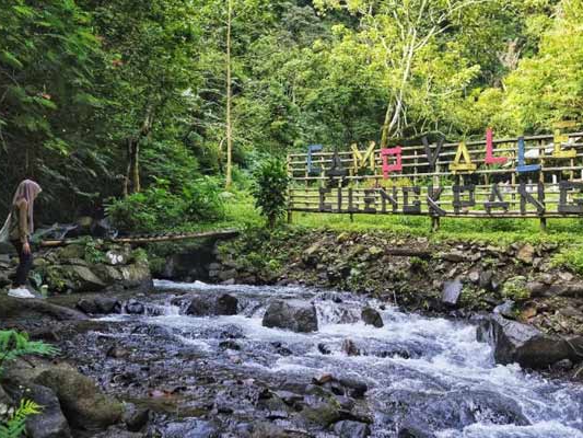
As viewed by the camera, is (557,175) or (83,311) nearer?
(83,311)

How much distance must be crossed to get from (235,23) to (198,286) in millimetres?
11674

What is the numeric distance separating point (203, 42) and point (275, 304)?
1396cm

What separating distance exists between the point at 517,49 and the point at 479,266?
2406 centimetres

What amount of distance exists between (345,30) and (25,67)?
56.1ft

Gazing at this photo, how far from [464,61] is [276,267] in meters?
13.5

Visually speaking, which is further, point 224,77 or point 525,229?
point 224,77

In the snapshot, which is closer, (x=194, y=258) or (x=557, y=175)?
(x=194, y=258)

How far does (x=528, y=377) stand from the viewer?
22.9 feet

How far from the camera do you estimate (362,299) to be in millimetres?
11240

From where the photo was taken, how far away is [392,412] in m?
5.63

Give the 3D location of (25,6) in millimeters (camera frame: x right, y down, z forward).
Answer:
(-3360, -2690, 6643)

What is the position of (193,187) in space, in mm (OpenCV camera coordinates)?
(-3556, -1126, 18879)

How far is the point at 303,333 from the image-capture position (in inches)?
351

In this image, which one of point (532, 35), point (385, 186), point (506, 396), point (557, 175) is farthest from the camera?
point (532, 35)

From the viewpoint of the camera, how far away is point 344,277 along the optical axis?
12.4 meters

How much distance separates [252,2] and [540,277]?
15.5 metres

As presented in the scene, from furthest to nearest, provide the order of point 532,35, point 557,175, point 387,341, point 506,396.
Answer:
point 532,35
point 557,175
point 387,341
point 506,396

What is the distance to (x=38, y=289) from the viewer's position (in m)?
10.7

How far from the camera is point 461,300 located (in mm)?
9873

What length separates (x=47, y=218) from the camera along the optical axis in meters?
15.9

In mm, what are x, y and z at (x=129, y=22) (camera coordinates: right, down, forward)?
(-3662, -4443, 11849)

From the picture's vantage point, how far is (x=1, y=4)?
5872 millimetres
